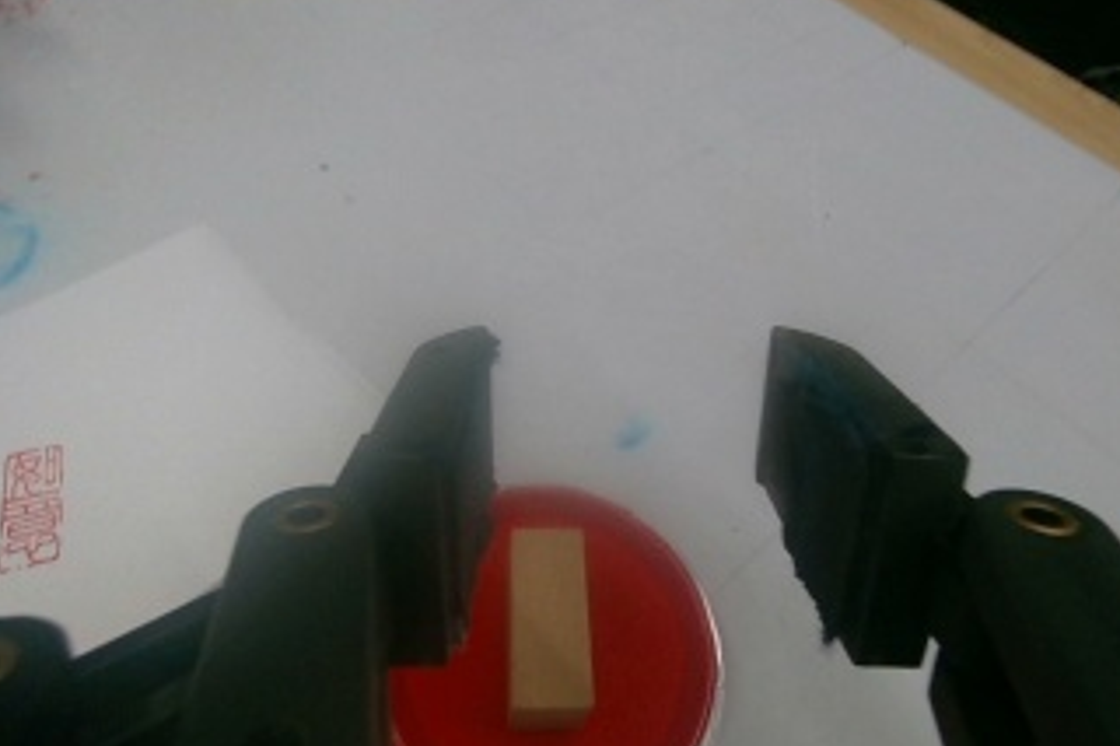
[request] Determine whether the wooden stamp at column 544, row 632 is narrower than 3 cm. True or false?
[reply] True.
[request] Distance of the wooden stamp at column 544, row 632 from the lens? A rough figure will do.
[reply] 0.14 m.
